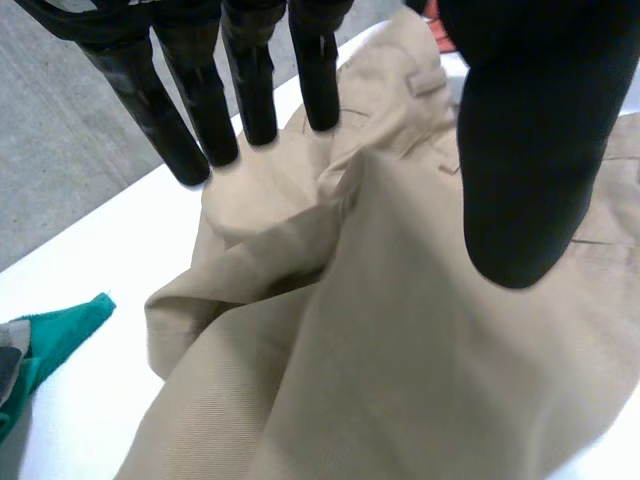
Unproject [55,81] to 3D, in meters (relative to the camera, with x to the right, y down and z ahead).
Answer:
(-0.388, -0.237, 0.569)

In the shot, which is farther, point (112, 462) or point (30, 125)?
point (30, 125)

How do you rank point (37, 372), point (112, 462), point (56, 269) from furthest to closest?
point (56, 269)
point (37, 372)
point (112, 462)

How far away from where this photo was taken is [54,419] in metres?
0.288

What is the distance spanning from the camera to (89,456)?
0.256 m

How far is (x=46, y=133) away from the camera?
58.0 centimetres

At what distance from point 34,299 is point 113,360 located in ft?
0.824

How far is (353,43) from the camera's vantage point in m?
0.827

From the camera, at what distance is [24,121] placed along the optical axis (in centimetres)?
56.0

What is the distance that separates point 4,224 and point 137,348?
16.85 inches

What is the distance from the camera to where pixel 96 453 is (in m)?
0.257

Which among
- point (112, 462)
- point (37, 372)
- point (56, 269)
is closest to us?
point (112, 462)

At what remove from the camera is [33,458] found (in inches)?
10.49

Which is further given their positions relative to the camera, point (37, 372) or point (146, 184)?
point (146, 184)

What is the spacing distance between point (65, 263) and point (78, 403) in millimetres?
307

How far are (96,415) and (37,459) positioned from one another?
0.135 ft

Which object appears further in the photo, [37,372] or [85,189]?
[85,189]

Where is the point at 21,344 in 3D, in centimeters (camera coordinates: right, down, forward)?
(-25.7, 8.7, 33.4)

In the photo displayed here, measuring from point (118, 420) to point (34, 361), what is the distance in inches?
4.28

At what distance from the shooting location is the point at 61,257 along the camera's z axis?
554 mm

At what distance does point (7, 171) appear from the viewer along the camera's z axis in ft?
1.855

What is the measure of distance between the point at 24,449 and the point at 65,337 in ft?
0.304

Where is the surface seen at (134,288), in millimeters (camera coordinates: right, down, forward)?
(-188, 46, 394)
